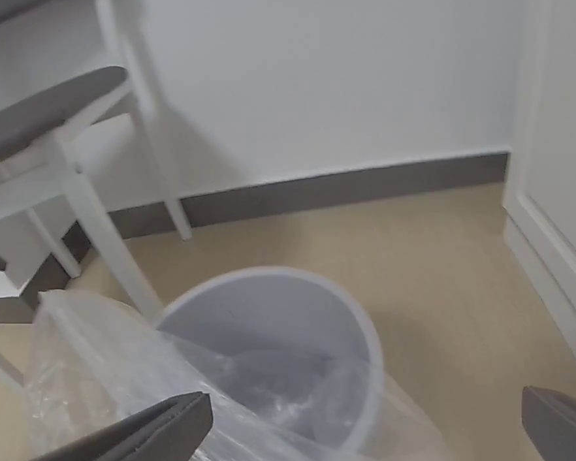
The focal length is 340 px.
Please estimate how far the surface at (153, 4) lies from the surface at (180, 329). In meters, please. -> 0.598 m.
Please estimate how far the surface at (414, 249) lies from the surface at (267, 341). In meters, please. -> 0.404 m.
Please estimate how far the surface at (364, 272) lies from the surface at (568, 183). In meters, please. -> 0.397 m.
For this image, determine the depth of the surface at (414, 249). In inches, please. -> 25.9 in.
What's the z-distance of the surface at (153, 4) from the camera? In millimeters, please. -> 573 mm.
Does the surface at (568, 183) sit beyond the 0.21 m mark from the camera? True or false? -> True.
